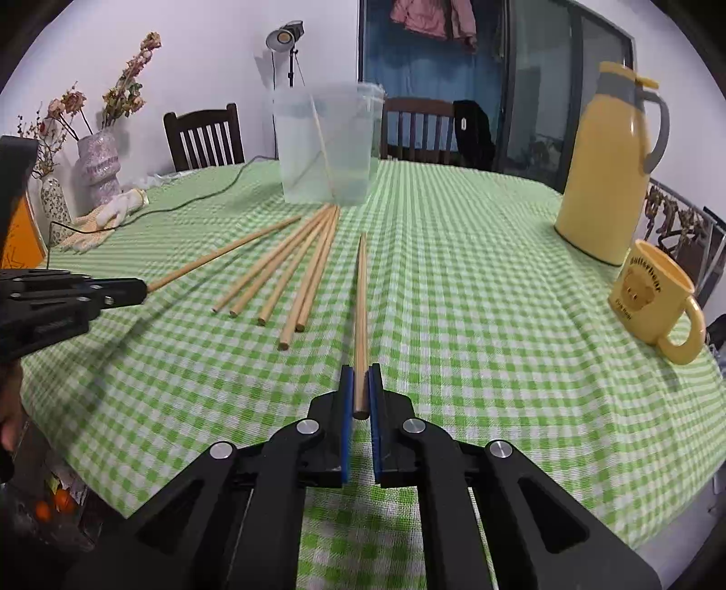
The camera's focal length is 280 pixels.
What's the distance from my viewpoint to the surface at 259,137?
I'd estimate 147.5 cm.
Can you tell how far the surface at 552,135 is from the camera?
I'd say 153.1 cm.
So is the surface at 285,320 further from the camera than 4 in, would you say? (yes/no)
yes
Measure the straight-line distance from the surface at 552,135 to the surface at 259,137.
Estimated: 217.8 cm.
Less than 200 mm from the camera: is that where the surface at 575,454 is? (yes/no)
yes
